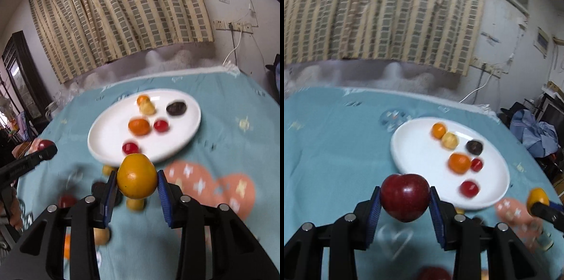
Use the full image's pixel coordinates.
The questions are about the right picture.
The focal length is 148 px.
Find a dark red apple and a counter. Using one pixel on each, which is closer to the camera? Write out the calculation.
Dark red apple: pixel (404, 200), depth ~ 9.3 cm
Counter: pixel (328, 153), depth ~ 25.1 cm
Compare the depths: 9.3 < 25.1
Closer to the camera: dark red apple
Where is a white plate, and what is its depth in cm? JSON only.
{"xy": [411, 153], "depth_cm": 29.1}
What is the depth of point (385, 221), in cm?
18.2
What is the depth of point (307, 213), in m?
0.16
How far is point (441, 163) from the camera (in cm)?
28.8
